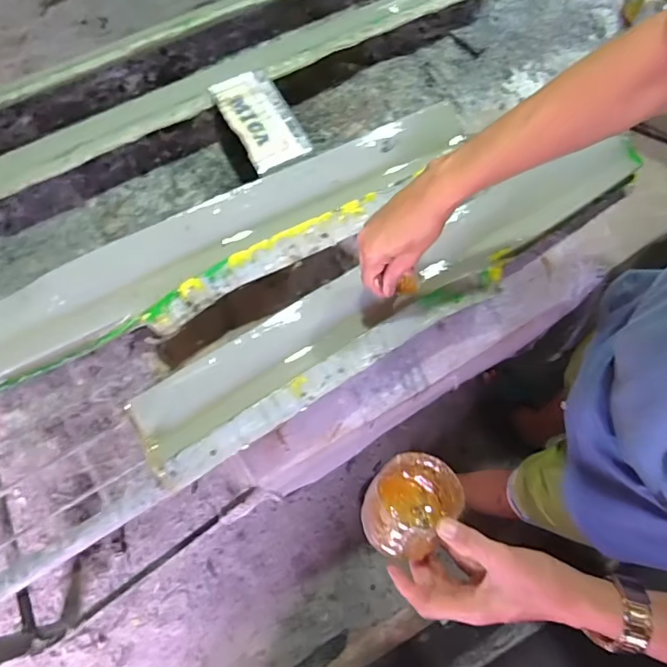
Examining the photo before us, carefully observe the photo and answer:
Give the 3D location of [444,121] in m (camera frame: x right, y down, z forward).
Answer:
(0.149, -0.286, 0.657)

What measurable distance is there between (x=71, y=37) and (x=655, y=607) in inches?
90.27

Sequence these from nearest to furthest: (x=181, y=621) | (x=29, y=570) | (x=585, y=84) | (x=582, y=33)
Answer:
(x=585, y=84) < (x=29, y=570) < (x=582, y=33) < (x=181, y=621)

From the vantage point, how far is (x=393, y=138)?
0.64m

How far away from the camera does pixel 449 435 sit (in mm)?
1358

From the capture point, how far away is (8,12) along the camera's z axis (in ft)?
5.98

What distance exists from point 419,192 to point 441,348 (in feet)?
0.88

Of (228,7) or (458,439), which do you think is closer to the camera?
(228,7)

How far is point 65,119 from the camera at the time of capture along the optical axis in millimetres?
712

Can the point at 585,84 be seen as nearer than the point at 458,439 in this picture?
Yes

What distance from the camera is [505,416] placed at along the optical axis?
1.34 meters

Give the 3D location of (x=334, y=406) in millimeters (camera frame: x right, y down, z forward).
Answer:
(1, 95, 641)

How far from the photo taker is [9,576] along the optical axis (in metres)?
0.53

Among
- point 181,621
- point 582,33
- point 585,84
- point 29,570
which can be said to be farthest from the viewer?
point 181,621

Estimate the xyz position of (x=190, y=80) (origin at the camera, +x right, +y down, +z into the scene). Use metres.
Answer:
(-0.214, -0.379, 0.732)

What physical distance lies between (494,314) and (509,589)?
15.62 inches

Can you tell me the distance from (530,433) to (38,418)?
1169 millimetres

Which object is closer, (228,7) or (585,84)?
(585,84)

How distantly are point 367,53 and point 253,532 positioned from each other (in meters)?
1.13

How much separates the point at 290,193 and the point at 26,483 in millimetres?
463

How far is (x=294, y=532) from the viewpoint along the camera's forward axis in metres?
1.30

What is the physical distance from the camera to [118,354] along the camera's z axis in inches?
24.66

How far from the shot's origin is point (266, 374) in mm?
576
